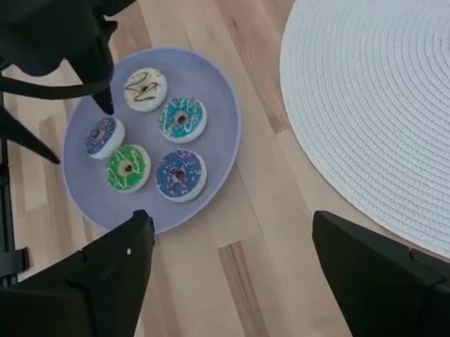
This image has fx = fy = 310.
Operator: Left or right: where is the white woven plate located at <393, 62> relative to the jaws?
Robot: My answer: right.
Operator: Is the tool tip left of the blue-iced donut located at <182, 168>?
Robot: No.
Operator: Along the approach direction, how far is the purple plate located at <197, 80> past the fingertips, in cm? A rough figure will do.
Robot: Close to 23 cm.
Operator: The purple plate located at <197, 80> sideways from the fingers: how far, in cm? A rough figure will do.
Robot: For the purple plate located at <197, 80>: 2 cm left.
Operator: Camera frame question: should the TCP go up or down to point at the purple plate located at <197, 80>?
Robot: Go up to aim at the purple plate located at <197, 80>.
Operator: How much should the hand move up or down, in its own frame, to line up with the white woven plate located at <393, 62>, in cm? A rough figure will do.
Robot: A correction of 5 cm up.
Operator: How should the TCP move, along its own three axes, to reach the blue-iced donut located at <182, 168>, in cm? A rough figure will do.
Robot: Using the gripper's own axes, the move from the fingertips to the blue-iced donut located at <182, 168> is 3 cm left, 4 cm down and 17 cm forward.
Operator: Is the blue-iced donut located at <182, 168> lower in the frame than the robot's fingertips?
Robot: No.
